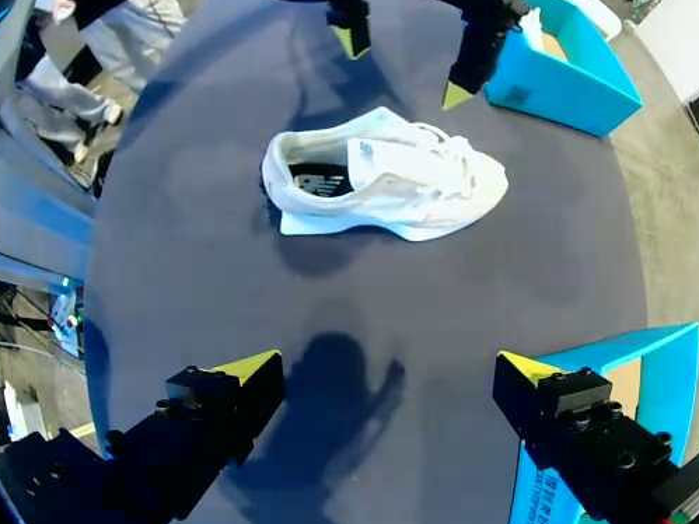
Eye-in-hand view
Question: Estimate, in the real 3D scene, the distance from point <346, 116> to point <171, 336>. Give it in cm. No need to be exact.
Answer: About 38 cm.

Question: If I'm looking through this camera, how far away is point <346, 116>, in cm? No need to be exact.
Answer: It's roughly 39 cm from the lens.

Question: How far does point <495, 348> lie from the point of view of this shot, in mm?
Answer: It's roughly 328 mm from the lens.

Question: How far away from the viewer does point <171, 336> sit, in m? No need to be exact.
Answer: It's about 0.32 m away.

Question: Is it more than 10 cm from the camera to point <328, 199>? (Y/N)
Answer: Y

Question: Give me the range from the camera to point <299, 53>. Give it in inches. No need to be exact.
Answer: Somewhere near 16 in.

